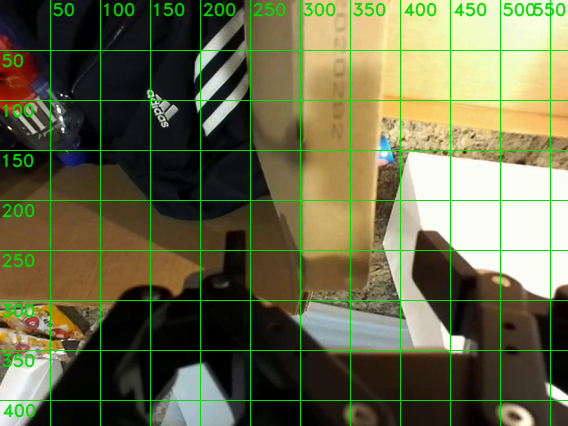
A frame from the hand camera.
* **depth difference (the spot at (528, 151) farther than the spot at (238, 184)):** 0.200 m.
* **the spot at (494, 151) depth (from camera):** 0.586 m.
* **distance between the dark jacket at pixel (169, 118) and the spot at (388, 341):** 0.453 m.
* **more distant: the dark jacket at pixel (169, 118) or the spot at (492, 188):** The spot at (492, 188).
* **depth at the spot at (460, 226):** 0.445 m.
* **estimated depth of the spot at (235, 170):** 0.390 m.
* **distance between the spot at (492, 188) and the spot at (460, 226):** 0.093 m.
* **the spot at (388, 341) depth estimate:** 0.636 m.
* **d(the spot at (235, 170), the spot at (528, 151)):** 0.421 m.
